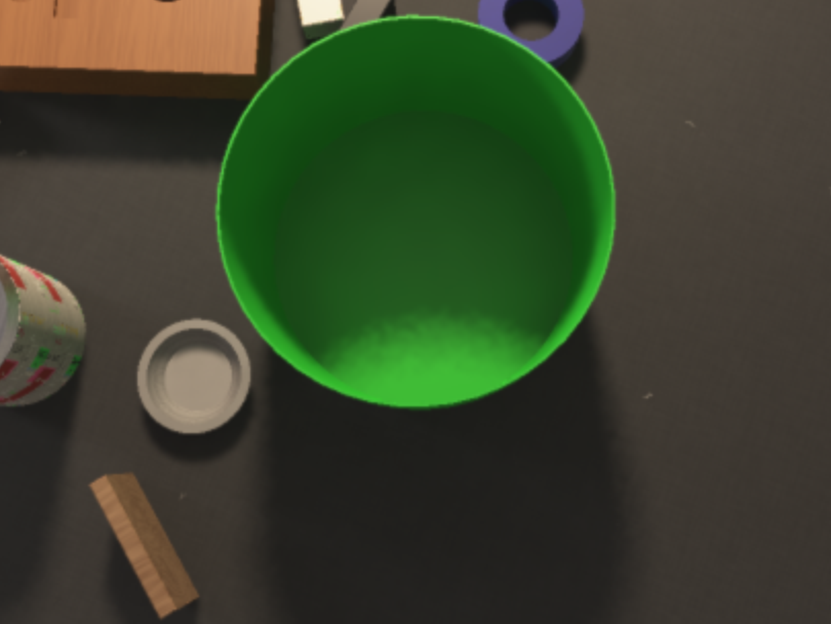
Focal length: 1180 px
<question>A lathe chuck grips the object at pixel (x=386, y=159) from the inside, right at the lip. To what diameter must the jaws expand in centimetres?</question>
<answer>17.5</answer>
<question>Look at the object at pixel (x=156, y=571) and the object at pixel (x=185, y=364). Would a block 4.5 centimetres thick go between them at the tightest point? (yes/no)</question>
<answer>No</answer>
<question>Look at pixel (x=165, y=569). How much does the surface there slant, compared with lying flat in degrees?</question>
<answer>89</answer>
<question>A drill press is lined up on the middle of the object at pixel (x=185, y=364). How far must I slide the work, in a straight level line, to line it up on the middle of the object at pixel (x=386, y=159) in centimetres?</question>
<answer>14.0</answer>
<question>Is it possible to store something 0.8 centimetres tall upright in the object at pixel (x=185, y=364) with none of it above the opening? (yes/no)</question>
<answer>Yes</answer>
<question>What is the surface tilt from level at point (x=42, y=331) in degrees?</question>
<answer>90</answer>
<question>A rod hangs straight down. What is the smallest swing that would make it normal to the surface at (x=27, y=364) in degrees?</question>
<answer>90</answer>
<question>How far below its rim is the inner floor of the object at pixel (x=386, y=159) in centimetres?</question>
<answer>13.8</answer>
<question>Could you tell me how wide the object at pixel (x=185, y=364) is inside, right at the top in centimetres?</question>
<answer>5.1</answer>
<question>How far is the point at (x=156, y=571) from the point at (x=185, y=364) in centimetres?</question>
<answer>11.5</answer>
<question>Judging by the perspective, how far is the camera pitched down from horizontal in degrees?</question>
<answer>83</answer>
